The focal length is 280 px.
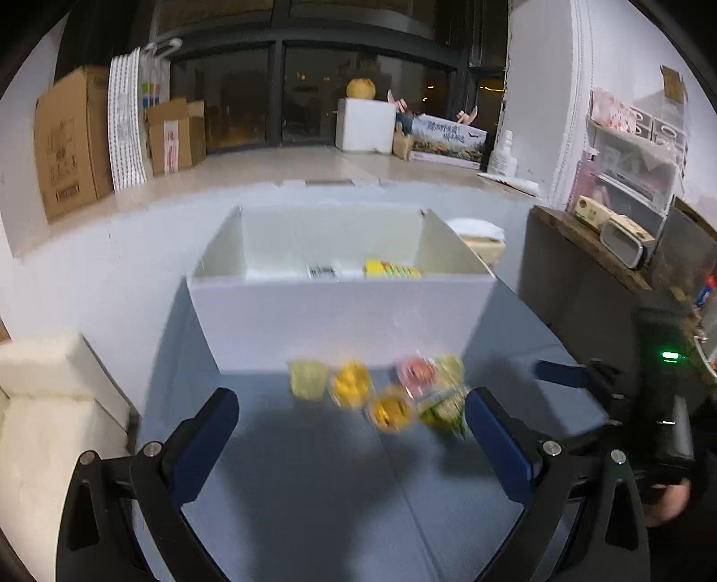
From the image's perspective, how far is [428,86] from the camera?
2.629 feet

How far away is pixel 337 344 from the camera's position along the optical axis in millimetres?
267

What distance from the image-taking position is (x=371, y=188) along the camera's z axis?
0.481 metres

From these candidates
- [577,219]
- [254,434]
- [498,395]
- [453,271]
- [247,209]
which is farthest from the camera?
[577,219]

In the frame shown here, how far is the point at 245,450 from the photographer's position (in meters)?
0.213

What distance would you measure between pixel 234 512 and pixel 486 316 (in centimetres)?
40.9

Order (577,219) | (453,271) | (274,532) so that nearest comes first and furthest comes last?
(274,532) < (453,271) < (577,219)

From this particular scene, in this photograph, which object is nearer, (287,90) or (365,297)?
(365,297)

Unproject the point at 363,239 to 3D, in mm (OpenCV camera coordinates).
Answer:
(15, -108, 416)

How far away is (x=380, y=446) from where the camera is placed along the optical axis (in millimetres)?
231

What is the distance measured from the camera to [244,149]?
788 mm

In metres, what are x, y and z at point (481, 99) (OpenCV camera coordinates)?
(0.514, -0.851, 0.779)

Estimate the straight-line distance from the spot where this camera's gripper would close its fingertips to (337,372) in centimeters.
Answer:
16.5

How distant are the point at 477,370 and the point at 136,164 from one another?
2.835 feet

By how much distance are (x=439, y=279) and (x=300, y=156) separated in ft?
2.055

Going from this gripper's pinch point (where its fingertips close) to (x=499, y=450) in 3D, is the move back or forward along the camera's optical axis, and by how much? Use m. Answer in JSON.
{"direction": "back", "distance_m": 0.055}

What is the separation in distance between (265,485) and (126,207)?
20.75 inches

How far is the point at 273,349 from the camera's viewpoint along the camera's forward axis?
0.262 meters

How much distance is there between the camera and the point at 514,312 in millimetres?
405

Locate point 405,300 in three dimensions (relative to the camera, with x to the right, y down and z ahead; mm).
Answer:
(46, -9, 241)

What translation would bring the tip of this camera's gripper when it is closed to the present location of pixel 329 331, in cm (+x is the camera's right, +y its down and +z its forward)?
(-2.2, -1.4, 12.4)

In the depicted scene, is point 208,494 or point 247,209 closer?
point 208,494

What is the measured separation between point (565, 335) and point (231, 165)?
1.500m

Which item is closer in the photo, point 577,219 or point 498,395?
point 498,395

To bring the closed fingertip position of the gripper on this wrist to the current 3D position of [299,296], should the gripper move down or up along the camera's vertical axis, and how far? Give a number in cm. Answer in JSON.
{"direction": "up", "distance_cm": 4.6}

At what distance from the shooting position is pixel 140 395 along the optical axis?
2.054ft

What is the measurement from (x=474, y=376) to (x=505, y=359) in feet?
0.213
